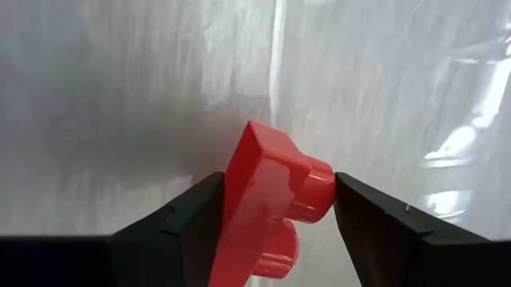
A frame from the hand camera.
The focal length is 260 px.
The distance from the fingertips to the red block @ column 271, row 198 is 0.021 meters.
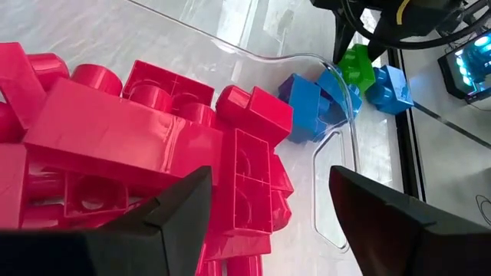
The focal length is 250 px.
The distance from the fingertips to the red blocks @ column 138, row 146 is 0.075 meters.
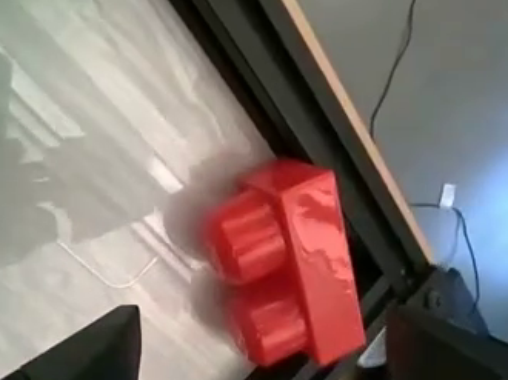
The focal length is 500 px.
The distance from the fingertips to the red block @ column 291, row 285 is 0.057 meters.
